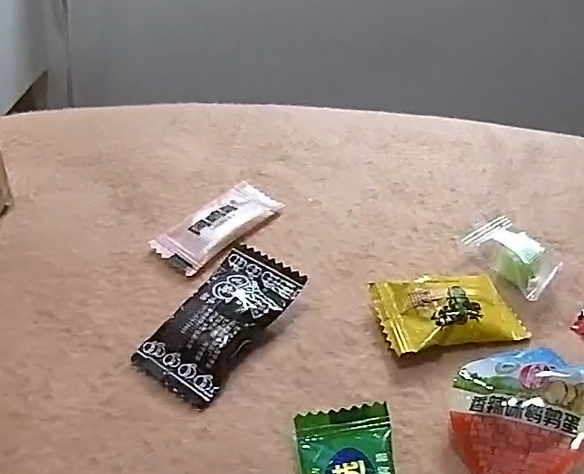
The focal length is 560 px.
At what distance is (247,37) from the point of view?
66.5cm

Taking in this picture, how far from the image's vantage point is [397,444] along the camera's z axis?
0.136m

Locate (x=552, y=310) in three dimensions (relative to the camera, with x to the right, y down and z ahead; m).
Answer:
(0.089, 0.023, 0.175)

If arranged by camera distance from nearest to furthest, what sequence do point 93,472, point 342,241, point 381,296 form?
point 93,472
point 381,296
point 342,241

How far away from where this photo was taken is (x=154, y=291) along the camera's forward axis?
0.580 ft

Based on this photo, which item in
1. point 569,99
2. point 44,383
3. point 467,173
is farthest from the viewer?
point 569,99

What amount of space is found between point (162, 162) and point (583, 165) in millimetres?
201

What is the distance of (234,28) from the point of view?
2.154 ft

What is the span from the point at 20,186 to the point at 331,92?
0.536 metres

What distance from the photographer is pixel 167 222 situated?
204 millimetres

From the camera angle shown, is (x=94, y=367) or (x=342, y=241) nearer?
(x=94, y=367)

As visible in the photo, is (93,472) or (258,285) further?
(258,285)

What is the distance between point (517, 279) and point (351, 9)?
1.790 feet

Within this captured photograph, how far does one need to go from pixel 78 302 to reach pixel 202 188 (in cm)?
7.0

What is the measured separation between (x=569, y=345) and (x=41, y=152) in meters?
0.239

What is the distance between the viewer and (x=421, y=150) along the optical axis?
0.248 metres

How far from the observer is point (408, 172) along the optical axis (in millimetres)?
234

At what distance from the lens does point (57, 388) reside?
148 mm

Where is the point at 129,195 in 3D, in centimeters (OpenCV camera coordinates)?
(-6.5, -1.8, 21.8)

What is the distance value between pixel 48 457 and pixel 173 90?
2.097ft

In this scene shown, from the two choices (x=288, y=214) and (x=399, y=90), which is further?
(x=399, y=90)

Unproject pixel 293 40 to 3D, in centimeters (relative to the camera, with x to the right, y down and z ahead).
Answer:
(-0.5, -24.6, 66.6)

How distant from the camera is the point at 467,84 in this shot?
0.690 m
